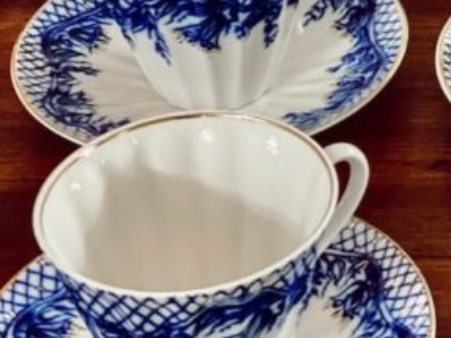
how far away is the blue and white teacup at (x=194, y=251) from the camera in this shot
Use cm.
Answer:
From the lens, the blue and white teacup at (x=194, y=251) is about 97.2cm away.
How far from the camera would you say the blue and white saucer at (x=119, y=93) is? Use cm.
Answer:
From the lens, the blue and white saucer at (x=119, y=93) is about 108.4cm away.
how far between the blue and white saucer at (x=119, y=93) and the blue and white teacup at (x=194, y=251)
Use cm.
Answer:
distance from the blue and white saucer at (x=119, y=93) to the blue and white teacup at (x=194, y=251) is roughly 12.7cm
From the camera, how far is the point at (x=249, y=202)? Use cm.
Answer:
The point at (x=249, y=202) lies at roughly 96.6cm from the camera.
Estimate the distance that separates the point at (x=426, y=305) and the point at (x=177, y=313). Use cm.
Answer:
As the crow flies, the point at (x=426, y=305) to the point at (x=177, y=313) is 9.5cm.
